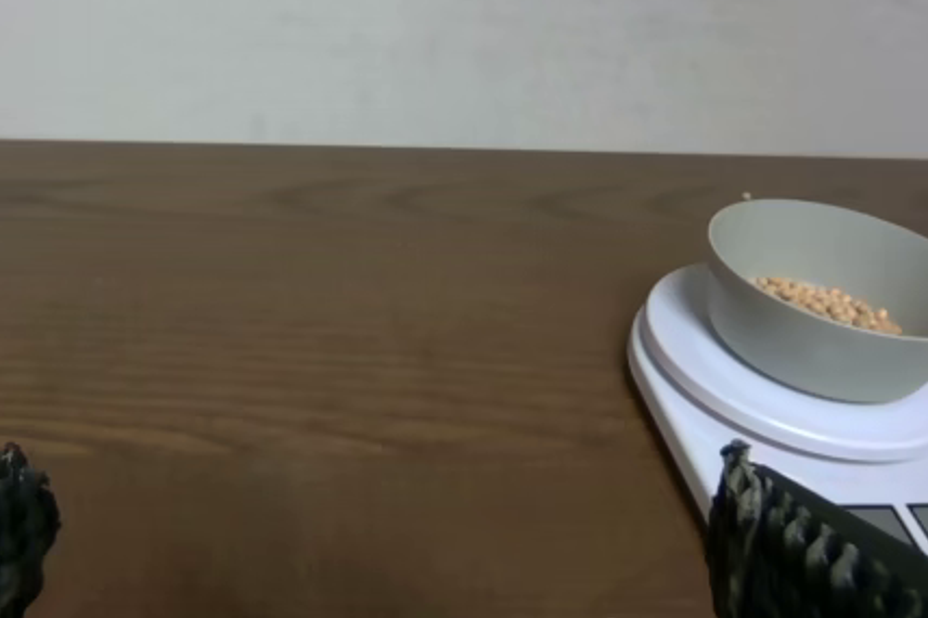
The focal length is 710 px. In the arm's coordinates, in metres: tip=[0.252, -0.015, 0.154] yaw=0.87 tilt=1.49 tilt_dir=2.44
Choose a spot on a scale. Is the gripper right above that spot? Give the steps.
Scale: at (909, 460)
Spot straight below the gripper: below the picture
Error right in the picture ≈ 0.229 m
Error up in the picture ≈ 0.147 m
Picture right, in the arm's axes = (cos(yaw), sin(yaw)) = (cos(0.87), sin(0.87)) = (0.645, 0.764)
Picture up, in the arm's axes = (-sin(yaw), cos(yaw)) = (-0.764, 0.645)
Move = error right · picture right + error up · picture up = 0.229 · (0.645, 0.764) + 0.147 · (-0.764, 0.645) = (0.035, 0.270) m
Target = tip + move = (0.252, -0.015) + (0.035, 0.270) = (0.287, 0.255) m
Length of the move = √(0.035² + 0.270²) = 0.272 m
Lined up (within 0.02 m)? 0.272 ≥ 0.02, so no
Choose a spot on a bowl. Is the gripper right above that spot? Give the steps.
Bowl: at (822, 243)
Spot straight below the gripper: below the picture
Error right in the picture ≈ 0.230 m
Error up in the picture ≈ 0.252 m
Picture right, in the arm's axes = (cos(yaw), sin(yaw)) = (cos(0.87), sin(0.87)) = (0.645, 0.764)
Picture up, in the arm's axes = (-sin(yaw), cos(yaw)) = (-0.764, 0.645)
Move = error right · picture right + error up · picture up = 0.230 · (0.645, 0.764) + 0.252 · (-0.764, 0.645) = (-0.044, 0.338) m
Target = tip + move = (0.252, -0.015) + (-0.044, 0.338) = (0.208, 0.323) m
Length of the move = √((-0.044)² + 0.338²) = 0.341 m
Lined up (within 0.02 m)? 0.341 ≥ 0.02, so no
